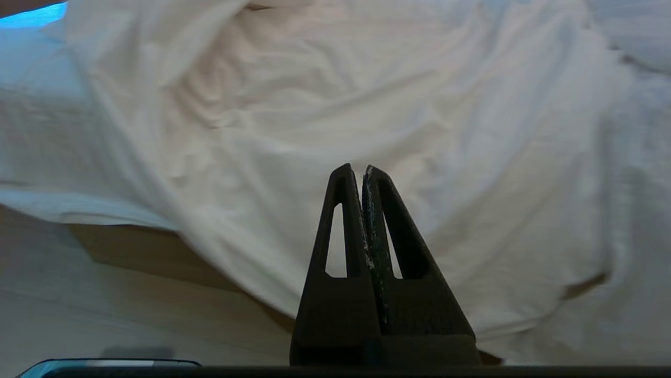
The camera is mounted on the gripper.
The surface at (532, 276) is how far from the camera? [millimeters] Roughly 362 millimeters.
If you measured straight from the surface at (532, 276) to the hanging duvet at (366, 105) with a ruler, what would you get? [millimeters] Close to 265 millimeters.
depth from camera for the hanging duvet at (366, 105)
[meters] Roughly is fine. Depth: 0.40 meters.
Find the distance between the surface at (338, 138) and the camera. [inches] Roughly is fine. It's roughly 15 inches from the lens.
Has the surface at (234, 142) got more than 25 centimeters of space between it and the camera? yep
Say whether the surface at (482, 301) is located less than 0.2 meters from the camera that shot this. nope
